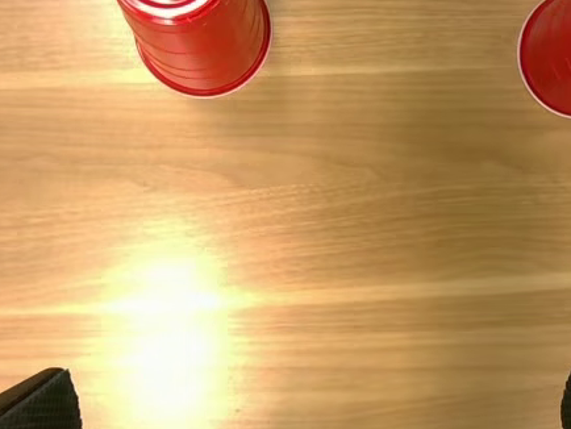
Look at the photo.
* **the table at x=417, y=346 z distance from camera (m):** 0.381
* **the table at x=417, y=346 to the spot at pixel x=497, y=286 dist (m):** 0.076
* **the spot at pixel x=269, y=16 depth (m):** 0.370
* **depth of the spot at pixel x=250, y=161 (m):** 0.375
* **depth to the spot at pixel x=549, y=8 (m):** 0.351
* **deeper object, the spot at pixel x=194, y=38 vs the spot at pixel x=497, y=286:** spot at pixel x=497, y=286
